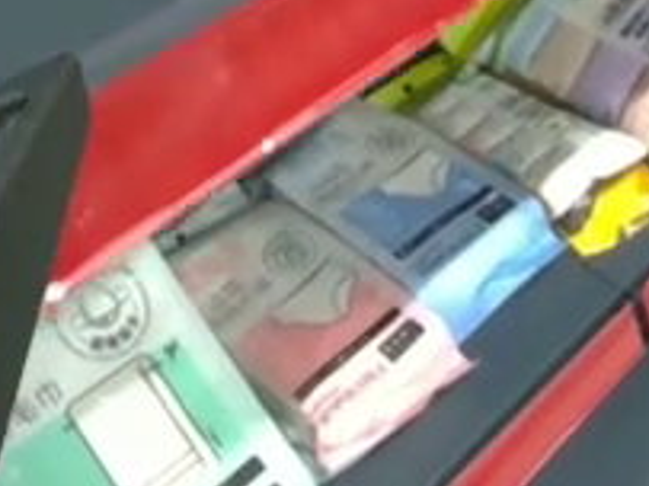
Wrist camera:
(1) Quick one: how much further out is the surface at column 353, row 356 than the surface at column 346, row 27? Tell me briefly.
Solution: Something like 353 millimeters.
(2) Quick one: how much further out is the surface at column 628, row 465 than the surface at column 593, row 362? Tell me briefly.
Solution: Something like 341 millimeters.
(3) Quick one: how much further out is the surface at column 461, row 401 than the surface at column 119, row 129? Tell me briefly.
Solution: Something like 411 millimeters.
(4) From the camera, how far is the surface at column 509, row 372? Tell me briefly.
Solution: 692 millimeters.
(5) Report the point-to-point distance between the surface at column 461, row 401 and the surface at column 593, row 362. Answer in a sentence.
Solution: It comes to 100 millimeters.
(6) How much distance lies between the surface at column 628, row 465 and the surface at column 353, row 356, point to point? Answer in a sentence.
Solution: I'd say 509 millimeters.
